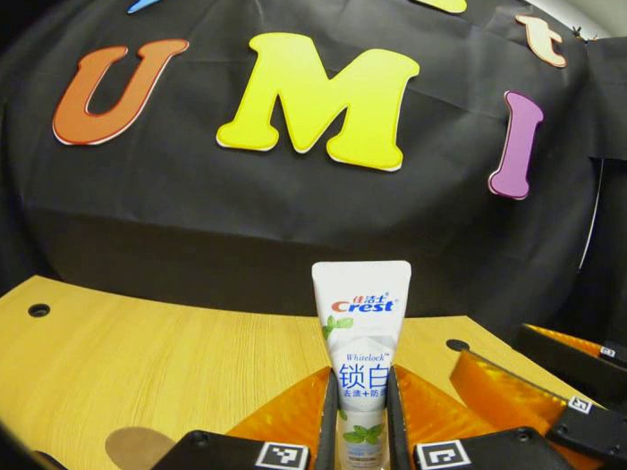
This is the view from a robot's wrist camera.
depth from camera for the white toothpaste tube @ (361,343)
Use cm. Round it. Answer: 12 centimeters.
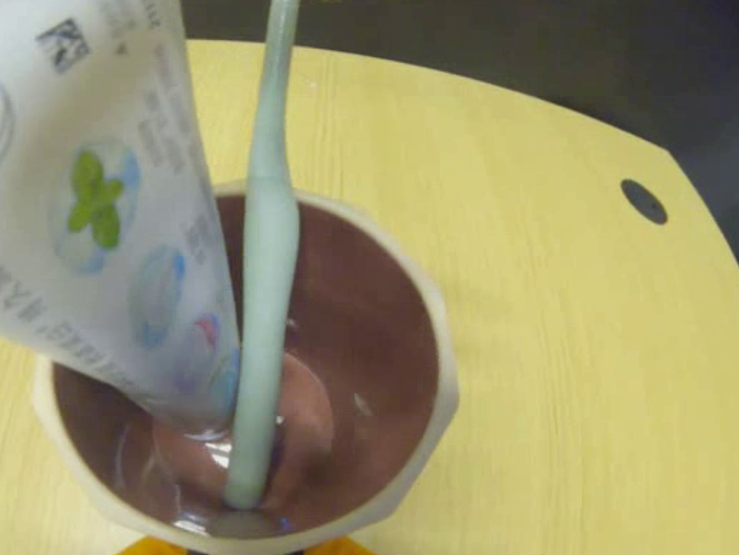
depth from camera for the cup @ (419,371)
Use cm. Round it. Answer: 11 centimeters.
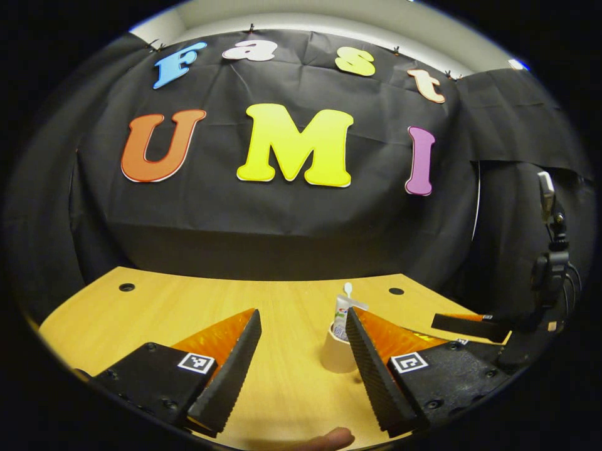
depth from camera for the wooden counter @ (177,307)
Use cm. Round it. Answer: 36 centimeters.
